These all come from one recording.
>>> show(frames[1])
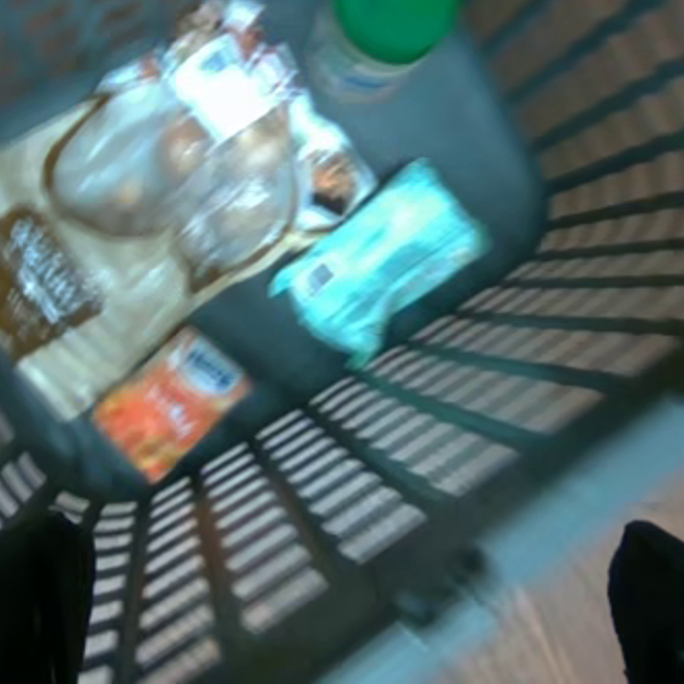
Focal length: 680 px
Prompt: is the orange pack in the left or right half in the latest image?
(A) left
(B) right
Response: A

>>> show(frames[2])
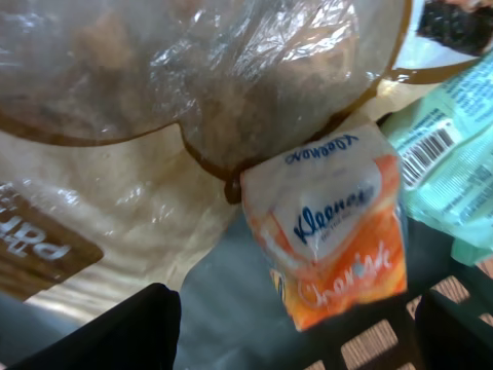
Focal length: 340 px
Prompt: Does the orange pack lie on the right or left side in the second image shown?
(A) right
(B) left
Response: A

